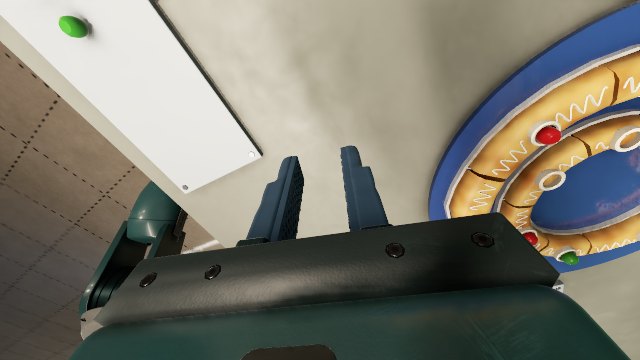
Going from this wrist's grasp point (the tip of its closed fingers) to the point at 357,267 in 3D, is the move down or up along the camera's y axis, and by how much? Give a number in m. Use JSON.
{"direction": "down", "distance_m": 0.032}

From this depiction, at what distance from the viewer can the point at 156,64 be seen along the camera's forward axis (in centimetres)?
19.1

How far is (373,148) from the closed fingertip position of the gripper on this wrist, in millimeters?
104

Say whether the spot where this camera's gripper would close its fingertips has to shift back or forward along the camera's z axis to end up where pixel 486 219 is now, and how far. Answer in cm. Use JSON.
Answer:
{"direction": "back", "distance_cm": 9.3}

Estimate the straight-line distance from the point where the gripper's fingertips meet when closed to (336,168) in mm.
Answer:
101

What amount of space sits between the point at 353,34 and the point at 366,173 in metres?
0.135

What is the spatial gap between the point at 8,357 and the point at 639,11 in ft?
17.734

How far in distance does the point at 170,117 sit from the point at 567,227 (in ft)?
1.538

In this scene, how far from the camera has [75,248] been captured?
1655 millimetres

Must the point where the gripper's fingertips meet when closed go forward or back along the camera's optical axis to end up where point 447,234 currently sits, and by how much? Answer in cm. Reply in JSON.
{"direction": "back", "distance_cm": 9.4}

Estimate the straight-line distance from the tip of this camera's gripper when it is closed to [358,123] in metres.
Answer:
0.092

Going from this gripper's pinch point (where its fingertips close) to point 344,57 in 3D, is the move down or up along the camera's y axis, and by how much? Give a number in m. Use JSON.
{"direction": "up", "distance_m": 0.093}

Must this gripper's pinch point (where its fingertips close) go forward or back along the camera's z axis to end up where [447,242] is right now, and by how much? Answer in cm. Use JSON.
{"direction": "back", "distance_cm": 9.6}

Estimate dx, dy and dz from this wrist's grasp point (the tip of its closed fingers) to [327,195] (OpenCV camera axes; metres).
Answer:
(0.008, 0.029, 0.121)

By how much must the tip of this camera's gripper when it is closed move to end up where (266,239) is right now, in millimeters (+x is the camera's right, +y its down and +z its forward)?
(-21, 33, -67)

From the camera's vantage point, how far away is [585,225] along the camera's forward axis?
0.915 feet

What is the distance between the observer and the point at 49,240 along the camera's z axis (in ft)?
5.289

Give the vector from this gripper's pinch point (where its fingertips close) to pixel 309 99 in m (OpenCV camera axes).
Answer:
(-0.011, -0.065, 0.060)

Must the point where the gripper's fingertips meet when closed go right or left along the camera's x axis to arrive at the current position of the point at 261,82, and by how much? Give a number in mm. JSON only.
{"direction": "left", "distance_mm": 54}

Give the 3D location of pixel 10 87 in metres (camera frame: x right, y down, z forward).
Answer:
(-1.420, -0.424, 1.041)
